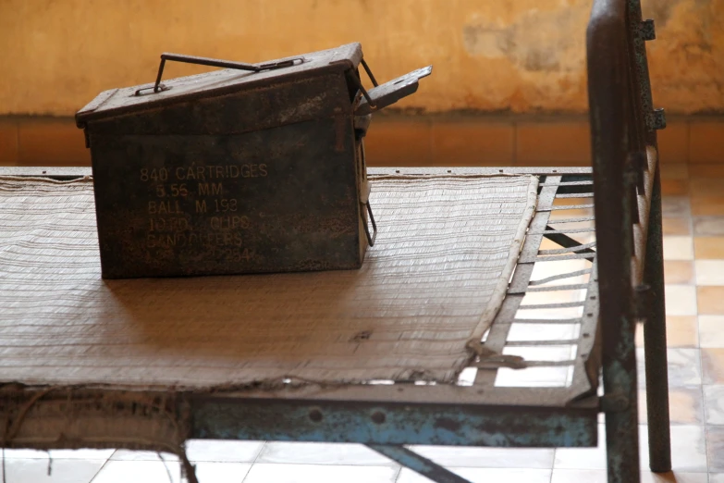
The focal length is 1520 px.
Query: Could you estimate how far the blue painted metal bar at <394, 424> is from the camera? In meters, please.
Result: I'd say 1.265m.
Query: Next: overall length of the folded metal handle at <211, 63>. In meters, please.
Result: My estimate is 0.177m.
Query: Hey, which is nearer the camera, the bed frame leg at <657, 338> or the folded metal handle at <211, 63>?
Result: The folded metal handle is the nearer one.
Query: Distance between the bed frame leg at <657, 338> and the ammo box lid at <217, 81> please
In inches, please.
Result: Approximately 25.4in.
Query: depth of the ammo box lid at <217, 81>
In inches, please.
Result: Roughly 62.5in.
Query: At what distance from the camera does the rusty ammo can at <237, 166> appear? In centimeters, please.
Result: 157.9cm from the camera.
